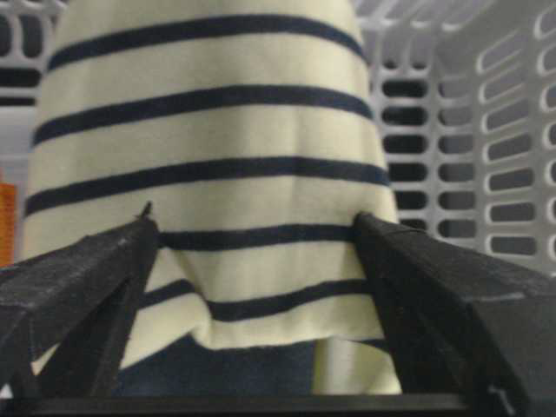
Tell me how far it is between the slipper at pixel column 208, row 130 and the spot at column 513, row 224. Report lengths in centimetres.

Around 16 centimetres.

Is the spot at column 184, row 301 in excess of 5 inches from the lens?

Yes.

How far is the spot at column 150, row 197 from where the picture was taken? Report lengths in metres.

Around 0.16 metres.

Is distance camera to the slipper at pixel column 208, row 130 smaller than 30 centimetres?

Yes.

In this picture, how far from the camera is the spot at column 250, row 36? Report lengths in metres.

Around 0.15 metres.

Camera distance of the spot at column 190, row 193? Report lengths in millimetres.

Around 145 millimetres.

